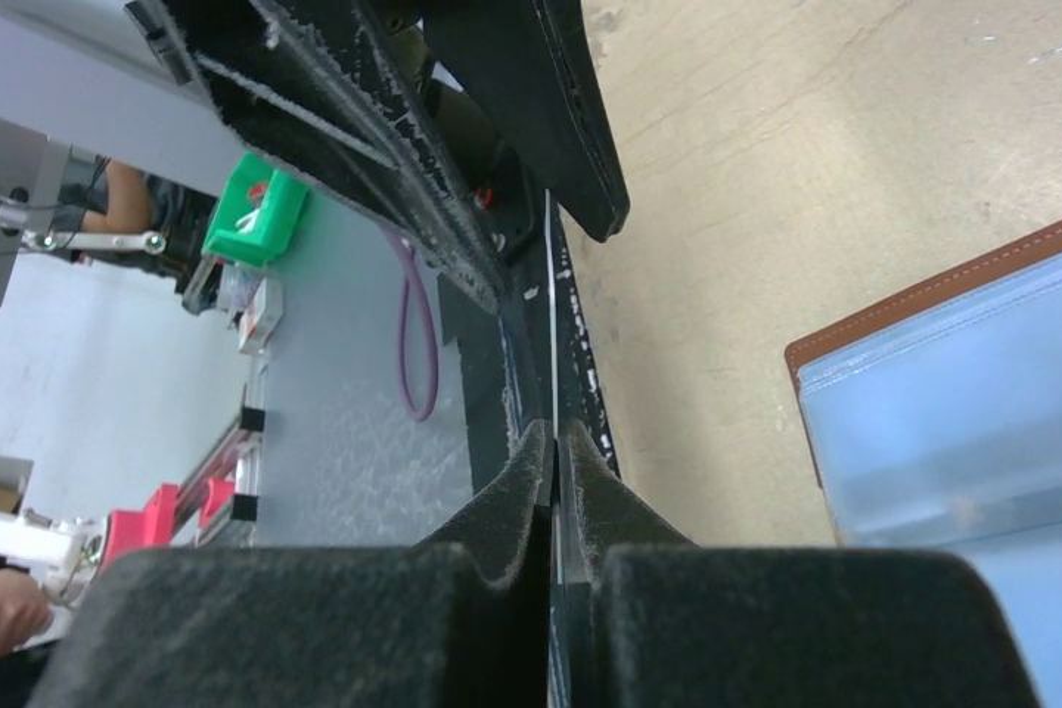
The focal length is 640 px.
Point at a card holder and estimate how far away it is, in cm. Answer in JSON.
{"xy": [987, 409], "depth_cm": 19.0}
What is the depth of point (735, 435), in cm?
26.8
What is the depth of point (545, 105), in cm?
13.4
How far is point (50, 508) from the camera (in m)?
2.280
